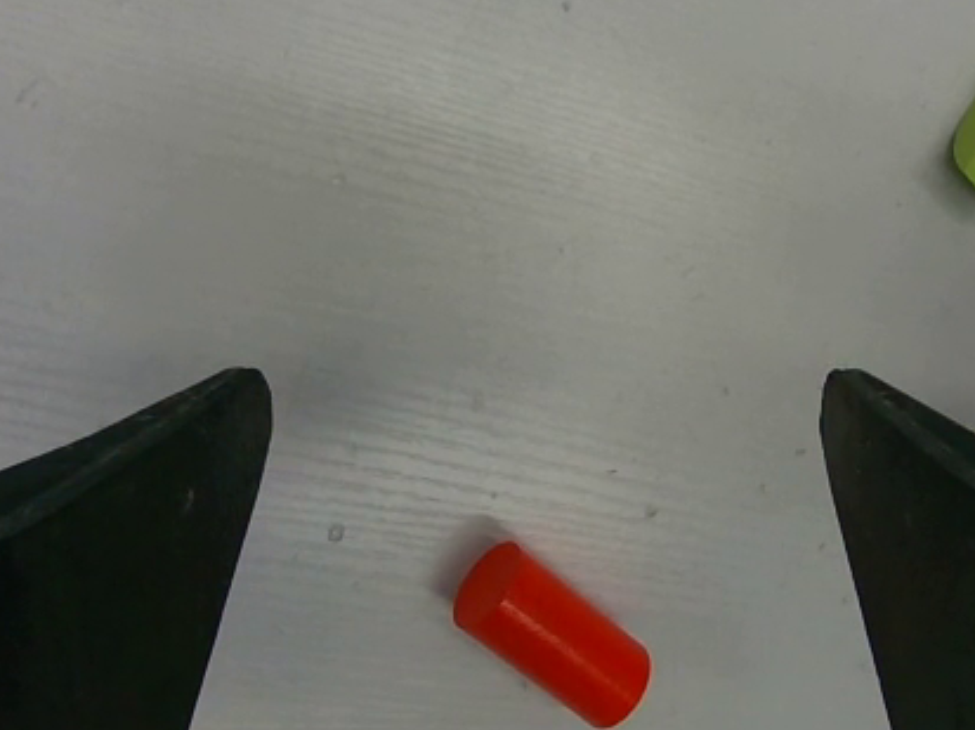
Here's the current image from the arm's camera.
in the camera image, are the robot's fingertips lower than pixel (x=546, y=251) Yep.
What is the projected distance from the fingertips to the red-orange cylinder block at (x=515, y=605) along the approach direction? 0.9 cm.
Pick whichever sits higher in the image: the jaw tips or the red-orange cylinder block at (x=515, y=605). The jaw tips.
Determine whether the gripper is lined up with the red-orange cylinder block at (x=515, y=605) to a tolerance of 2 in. nope
